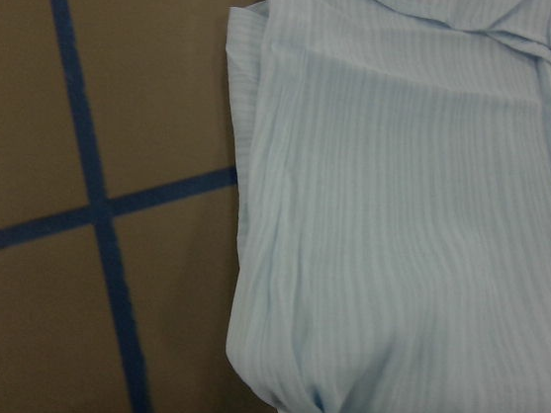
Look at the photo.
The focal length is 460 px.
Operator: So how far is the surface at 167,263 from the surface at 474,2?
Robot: 23.1 cm
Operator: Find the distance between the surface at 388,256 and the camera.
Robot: 20.0 cm
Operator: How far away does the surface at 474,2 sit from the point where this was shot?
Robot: 27.0 cm
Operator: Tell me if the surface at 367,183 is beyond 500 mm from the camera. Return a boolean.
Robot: false
